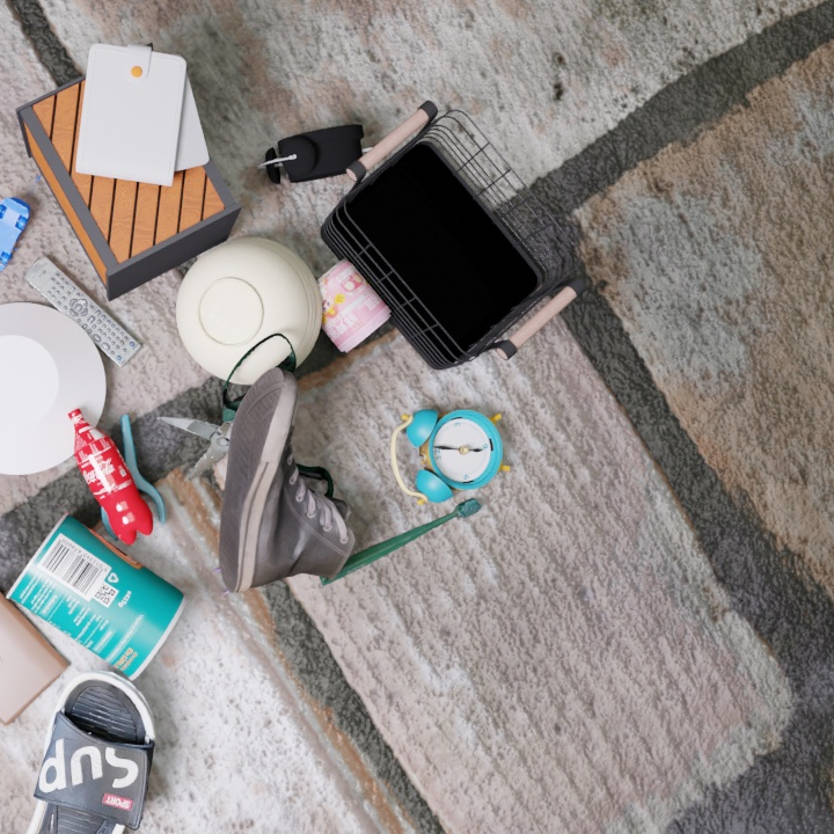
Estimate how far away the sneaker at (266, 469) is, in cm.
103.5
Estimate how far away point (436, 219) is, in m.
1.02
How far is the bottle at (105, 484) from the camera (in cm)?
103.9
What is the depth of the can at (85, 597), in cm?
103.0
